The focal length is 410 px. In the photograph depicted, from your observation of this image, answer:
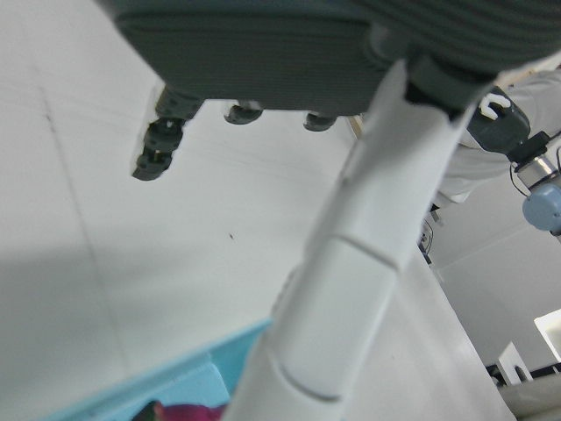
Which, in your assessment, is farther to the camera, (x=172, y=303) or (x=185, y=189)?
(x=185, y=189)

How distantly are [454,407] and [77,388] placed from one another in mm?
822

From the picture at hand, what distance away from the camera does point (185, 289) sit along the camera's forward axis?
0.419 m

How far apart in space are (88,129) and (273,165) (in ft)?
1.249

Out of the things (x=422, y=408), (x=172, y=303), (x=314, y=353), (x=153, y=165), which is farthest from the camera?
(x=422, y=408)

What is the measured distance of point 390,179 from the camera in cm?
7.7

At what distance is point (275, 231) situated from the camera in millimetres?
632

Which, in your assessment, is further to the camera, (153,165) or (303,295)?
(153,165)

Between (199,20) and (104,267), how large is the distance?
32.1 centimetres

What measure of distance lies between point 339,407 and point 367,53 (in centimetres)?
7.3

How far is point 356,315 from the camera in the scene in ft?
0.246

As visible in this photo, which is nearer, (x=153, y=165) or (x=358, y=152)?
(x=358, y=152)

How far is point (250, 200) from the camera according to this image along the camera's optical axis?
0.619 metres

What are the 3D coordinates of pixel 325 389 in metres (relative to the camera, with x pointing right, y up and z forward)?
(0.009, -0.036, 0.080)

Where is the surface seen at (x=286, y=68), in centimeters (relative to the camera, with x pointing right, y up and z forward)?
(0.1, 3.3, 9.6)

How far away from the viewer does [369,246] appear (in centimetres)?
7.6

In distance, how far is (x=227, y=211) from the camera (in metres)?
0.552

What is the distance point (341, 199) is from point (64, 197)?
1.139 ft

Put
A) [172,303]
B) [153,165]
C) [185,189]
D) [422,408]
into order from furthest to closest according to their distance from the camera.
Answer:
[422,408] → [185,189] → [172,303] → [153,165]

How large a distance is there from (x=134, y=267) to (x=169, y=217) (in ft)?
0.286

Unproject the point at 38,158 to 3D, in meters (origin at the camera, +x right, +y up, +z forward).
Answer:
(-0.216, 0.045, 0.359)

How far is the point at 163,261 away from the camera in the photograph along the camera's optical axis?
0.415m

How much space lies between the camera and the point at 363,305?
75 millimetres
